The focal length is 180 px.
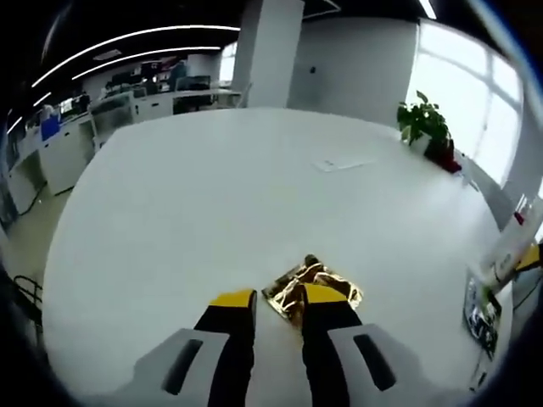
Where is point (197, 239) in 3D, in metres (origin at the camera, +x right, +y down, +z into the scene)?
(-0.071, 0.033, 0.152)

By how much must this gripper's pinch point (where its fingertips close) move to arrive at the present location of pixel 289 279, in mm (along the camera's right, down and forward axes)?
(14, 8, 6)

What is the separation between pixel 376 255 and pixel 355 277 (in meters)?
0.04

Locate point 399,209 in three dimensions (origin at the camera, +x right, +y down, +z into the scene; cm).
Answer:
(20.0, 0.9, 24.0)

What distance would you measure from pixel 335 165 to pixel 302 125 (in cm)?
30.0

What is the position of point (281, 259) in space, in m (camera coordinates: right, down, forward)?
(0.005, 0.048, 0.149)

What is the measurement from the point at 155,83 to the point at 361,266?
4273 mm

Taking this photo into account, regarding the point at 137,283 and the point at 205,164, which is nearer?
the point at 137,283

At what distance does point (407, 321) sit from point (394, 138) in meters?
1.07

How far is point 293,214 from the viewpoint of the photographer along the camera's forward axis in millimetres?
197

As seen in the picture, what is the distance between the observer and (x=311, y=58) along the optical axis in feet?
8.01

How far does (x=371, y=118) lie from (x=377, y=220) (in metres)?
2.65

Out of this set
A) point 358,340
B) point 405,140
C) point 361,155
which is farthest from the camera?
point 405,140

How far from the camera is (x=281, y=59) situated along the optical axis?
6.722ft

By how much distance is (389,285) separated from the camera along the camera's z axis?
0.436ft

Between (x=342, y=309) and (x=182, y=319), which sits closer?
(x=342, y=309)

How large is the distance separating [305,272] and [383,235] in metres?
0.12

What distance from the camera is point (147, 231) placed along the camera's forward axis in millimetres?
145

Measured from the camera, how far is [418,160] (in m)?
0.57

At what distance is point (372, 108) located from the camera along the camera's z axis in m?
2.08

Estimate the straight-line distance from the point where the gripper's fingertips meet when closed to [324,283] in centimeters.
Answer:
4.4

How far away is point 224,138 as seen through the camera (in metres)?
0.37

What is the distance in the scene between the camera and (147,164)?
0.24 meters

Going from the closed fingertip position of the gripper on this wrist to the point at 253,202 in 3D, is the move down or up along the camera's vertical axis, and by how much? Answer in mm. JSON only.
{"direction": "up", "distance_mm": 52}

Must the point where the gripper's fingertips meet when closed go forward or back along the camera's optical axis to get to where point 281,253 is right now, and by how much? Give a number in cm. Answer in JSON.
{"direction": "forward", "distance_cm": 3.0}

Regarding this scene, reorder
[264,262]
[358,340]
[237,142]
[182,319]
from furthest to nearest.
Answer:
[237,142] > [264,262] > [182,319] > [358,340]
